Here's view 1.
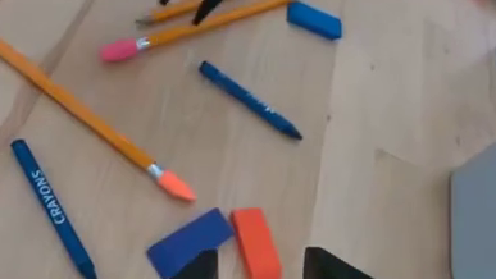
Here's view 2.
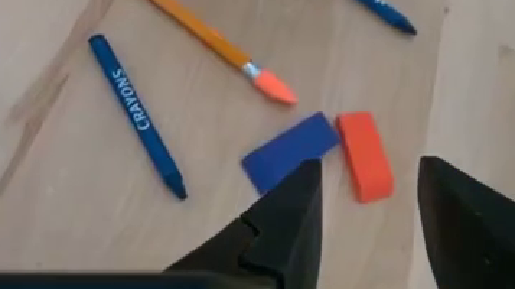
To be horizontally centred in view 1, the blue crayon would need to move right.
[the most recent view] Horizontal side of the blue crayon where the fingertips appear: right
